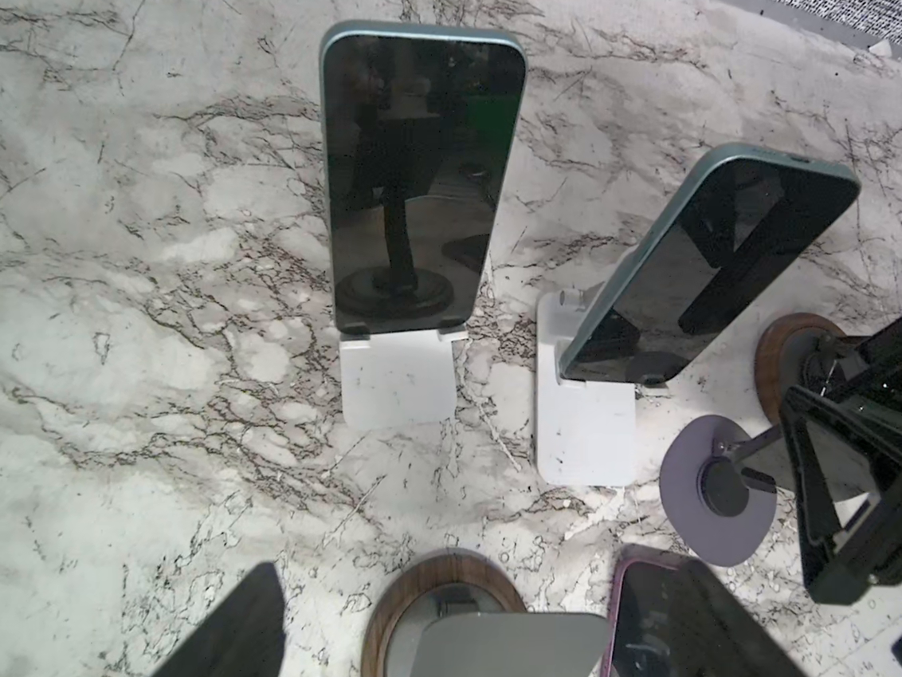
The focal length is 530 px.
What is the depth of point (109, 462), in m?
0.271
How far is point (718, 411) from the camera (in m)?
0.360
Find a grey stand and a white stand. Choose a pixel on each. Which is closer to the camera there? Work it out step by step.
Grey stand: at (494, 668), depth ≈ 19.1 cm
White stand: at (399, 386), depth ≈ 30.6 cm
Comparison: 19.1 < 30.6
Closer to the camera: grey stand
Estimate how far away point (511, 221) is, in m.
0.356
